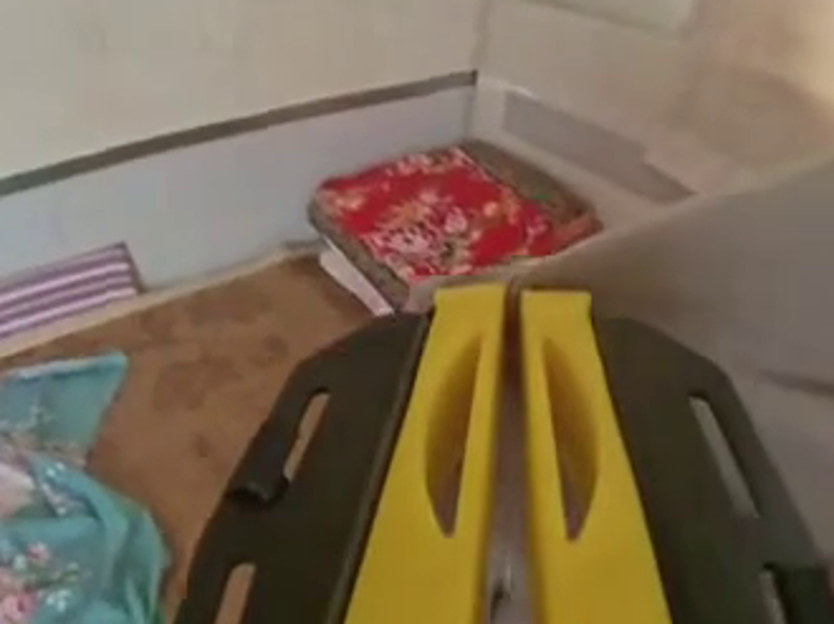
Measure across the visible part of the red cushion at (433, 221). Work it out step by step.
True span ≈ 63.6 cm
Edges: (326, 258), (556, 181)
Span in the image = sqrt((556 - 326)^2 + (258 - 181)^2) = 243 px
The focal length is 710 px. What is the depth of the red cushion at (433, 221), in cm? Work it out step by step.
Distance from the camera = focal length * true span / span in the image = 710 * 63.6 / 243 = 185.8 cm
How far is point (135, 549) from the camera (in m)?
1.08
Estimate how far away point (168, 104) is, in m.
1.58
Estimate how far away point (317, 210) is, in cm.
183.5
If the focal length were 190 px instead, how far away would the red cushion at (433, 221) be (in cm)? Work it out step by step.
Distance from the camera = focal length * true span / span in the image = 190 * 63.6 / 243 = 49.7 cm
